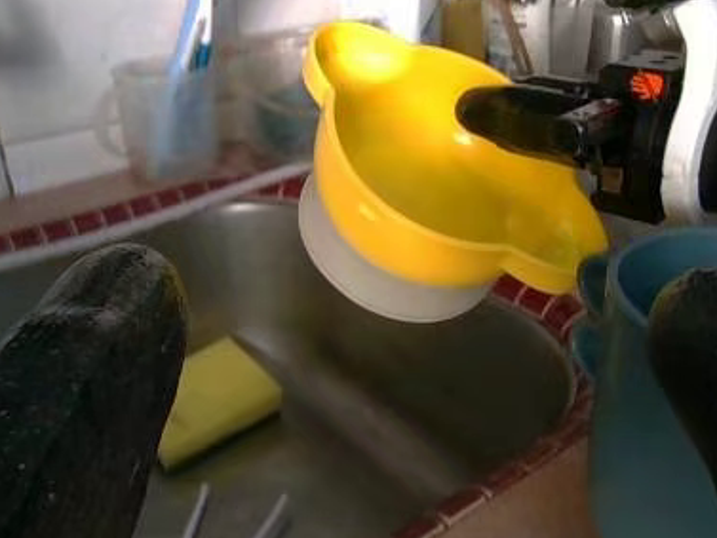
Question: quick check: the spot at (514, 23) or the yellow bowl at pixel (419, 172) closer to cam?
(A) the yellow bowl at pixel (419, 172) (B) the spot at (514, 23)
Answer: A

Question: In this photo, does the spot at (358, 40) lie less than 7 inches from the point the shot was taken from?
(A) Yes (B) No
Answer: B

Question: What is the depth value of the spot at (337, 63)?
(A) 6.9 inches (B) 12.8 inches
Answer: B

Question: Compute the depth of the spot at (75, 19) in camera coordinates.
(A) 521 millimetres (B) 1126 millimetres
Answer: A

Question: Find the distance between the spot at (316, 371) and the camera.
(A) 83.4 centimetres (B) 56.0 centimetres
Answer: B

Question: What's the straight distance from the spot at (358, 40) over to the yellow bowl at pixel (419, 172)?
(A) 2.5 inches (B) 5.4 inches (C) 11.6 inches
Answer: A

